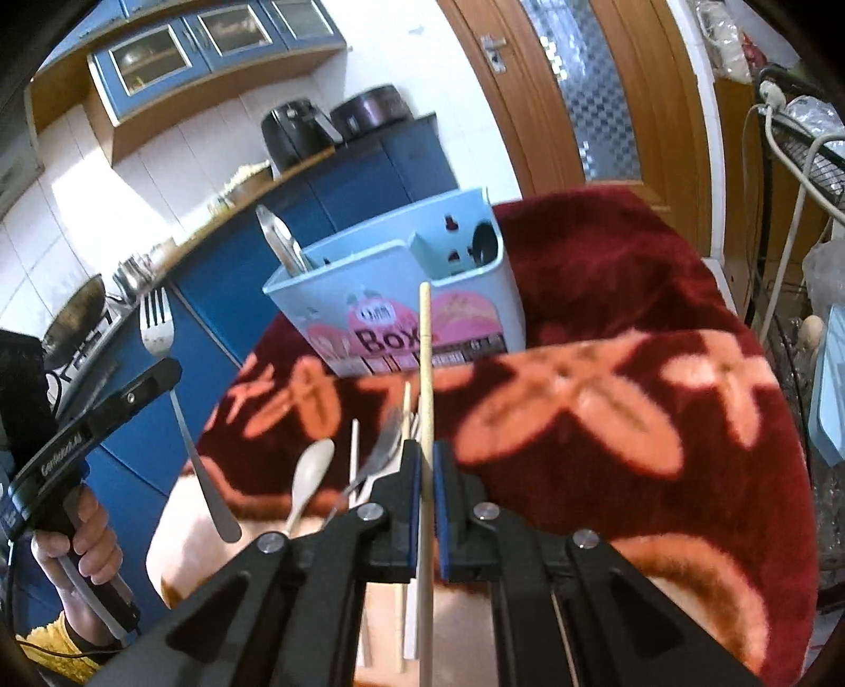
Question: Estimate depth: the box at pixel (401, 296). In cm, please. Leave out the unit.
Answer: 21.4

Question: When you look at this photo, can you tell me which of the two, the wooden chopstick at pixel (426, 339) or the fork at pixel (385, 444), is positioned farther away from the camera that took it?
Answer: fork

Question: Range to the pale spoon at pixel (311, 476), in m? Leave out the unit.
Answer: 0.216

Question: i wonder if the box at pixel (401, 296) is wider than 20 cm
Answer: No.

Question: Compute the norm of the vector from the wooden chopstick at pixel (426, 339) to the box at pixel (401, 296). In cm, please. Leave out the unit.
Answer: 7.8

